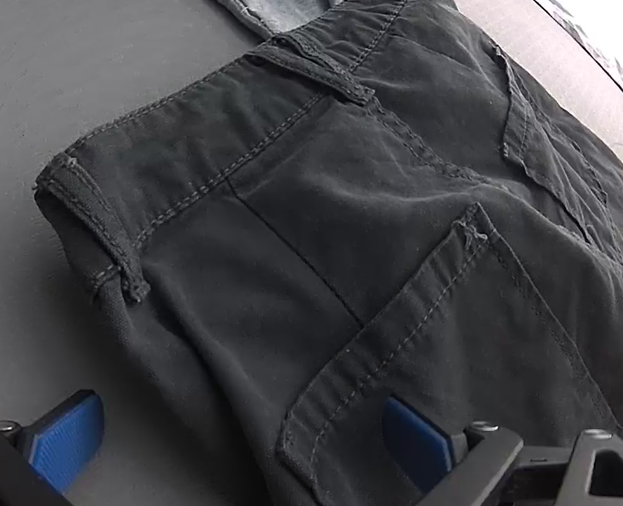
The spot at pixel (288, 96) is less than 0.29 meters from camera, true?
yes

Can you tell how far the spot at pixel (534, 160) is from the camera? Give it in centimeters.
Close to 26.1 centimeters.

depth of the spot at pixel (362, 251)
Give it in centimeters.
About 17.9 centimeters.

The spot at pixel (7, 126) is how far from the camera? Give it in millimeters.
Around 185 millimeters.

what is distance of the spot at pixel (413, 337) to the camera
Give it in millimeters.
170 millimeters or so.

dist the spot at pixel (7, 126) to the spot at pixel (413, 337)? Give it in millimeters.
176 millimeters

